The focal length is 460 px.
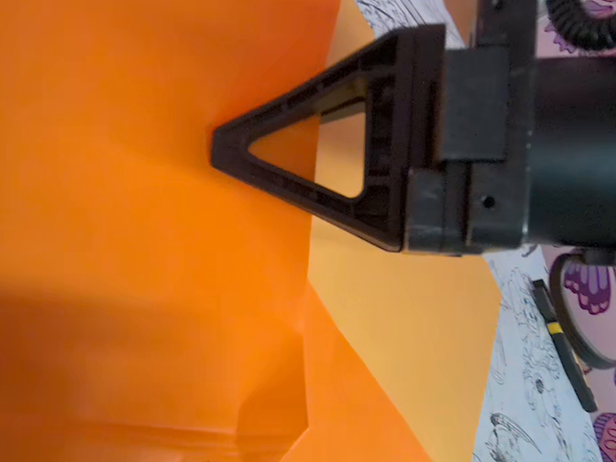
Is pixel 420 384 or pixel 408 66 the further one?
pixel 420 384

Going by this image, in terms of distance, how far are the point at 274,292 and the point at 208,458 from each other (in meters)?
0.07

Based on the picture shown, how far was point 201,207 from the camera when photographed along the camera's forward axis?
175 mm

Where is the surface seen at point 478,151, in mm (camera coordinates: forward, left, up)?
(115, -41, 18)

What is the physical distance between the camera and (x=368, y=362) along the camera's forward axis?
11.35 inches

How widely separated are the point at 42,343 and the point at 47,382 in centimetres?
1.2

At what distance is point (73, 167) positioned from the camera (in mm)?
151

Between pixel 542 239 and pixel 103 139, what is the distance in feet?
0.49

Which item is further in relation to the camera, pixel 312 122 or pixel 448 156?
pixel 312 122

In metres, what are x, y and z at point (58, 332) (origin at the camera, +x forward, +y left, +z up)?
(0.144, 0.082, -0.031)

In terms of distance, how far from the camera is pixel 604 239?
14.4 cm

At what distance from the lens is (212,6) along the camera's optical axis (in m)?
0.18

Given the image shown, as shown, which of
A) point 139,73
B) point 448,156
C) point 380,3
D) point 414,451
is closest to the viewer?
point 448,156

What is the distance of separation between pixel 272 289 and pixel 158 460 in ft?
0.24

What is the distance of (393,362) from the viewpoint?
1.014 feet

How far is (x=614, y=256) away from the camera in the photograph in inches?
5.79

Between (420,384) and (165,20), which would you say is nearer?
(165,20)

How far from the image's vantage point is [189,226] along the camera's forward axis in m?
0.17

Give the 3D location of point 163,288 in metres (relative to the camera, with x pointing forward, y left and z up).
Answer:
(0.166, 0.054, -0.020)

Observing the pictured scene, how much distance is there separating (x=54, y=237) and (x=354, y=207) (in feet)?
0.32

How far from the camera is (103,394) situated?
0.493 feet

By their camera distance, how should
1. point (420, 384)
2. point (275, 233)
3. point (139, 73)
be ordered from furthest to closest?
point (420, 384)
point (275, 233)
point (139, 73)

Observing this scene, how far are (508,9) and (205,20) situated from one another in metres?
0.11
